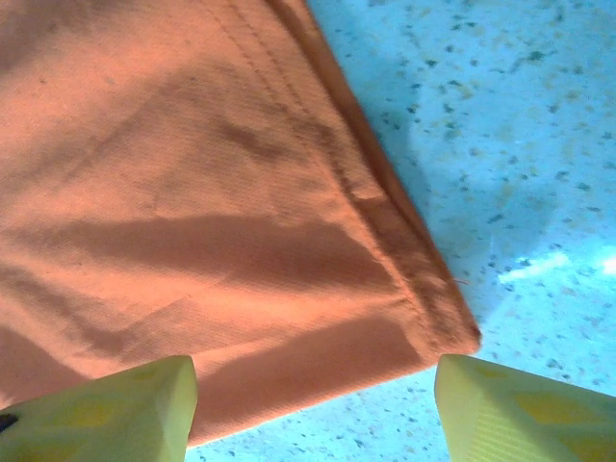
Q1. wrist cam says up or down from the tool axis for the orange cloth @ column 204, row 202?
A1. Move up in the image.

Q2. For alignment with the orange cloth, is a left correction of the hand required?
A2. Yes.

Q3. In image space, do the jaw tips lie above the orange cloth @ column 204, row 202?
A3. No.

